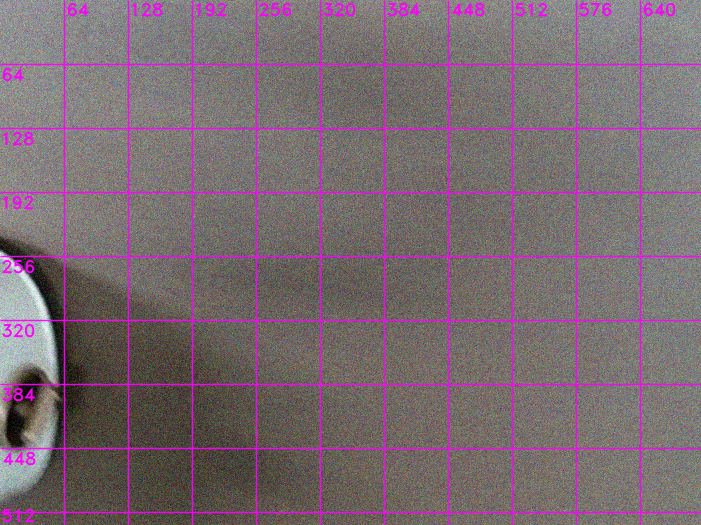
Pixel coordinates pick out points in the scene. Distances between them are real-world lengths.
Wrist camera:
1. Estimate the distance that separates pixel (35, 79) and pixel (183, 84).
About 7.7 cm
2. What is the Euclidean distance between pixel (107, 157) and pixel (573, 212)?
About 20.5 cm
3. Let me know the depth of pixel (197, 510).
About 42.8 cm
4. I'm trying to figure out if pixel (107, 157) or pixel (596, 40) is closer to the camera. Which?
Pixel (596, 40)
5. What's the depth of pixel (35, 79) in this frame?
About 40.1 cm
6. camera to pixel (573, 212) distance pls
About 35.2 cm
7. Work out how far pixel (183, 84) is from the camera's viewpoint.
About 38.3 cm
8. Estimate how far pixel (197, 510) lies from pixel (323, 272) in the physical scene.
About 13.9 cm
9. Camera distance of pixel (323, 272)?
About 38.4 cm
